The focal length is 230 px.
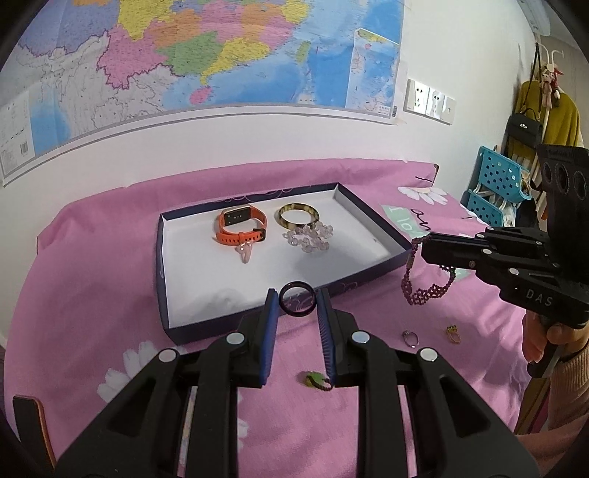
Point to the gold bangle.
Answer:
[297, 215]

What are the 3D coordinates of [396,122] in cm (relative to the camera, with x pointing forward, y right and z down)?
(47.1, 24.7, -28.4)

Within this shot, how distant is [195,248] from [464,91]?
877 millimetres

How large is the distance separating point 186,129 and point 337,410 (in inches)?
16.72

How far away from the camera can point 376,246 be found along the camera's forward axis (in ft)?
1.02

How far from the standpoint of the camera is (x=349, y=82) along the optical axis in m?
0.37

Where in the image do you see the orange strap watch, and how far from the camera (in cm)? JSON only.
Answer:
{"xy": [241, 225], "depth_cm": 31.7}

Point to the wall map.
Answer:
(184, 54)

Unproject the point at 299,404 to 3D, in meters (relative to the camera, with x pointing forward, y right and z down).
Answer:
(0.146, 0.002, 0.135)

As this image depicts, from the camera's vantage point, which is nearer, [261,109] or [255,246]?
[255,246]

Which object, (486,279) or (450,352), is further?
(450,352)

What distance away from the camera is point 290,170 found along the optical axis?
42.2 centimetres

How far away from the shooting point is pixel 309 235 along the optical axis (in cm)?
31.1

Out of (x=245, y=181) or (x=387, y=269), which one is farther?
(x=245, y=181)

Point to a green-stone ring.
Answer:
(317, 381)

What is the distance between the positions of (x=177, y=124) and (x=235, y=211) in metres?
0.19

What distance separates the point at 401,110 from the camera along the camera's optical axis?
1.486ft

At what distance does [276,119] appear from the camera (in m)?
0.37

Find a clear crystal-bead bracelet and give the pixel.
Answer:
[309, 237]

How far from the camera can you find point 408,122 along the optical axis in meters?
0.48

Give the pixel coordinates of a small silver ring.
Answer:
[410,337]

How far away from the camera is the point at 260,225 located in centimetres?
32.1

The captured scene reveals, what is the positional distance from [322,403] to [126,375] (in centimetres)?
17.7
